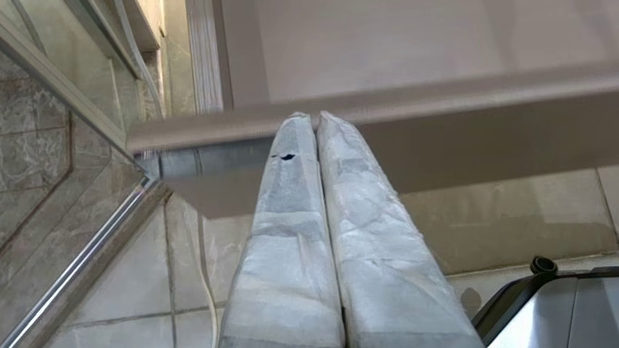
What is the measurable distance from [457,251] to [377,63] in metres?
0.320

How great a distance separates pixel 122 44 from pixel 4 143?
20.5 centimetres

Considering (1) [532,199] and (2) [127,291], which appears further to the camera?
(1) [532,199]

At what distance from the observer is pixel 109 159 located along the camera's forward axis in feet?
1.978

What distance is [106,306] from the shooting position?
585 millimetres

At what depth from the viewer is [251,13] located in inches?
17.14

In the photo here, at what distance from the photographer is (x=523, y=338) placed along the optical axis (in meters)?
0.401

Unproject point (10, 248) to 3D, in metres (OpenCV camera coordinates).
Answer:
(-0.351, 0.088, 0.567)

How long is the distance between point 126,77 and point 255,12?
23.3cm

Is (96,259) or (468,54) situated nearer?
(468,54)

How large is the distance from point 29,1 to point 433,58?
315 millimetres

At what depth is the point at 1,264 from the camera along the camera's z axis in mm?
560

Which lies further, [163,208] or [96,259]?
[163,208]

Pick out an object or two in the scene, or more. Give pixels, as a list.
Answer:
- metal-framed glass partition (26, 61)

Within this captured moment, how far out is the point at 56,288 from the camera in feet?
1.806

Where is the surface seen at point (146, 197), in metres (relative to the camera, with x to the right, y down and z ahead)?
(-0.196, 0.028, 0.589)

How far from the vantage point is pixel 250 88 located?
1.370 ft

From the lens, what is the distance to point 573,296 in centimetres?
41.3
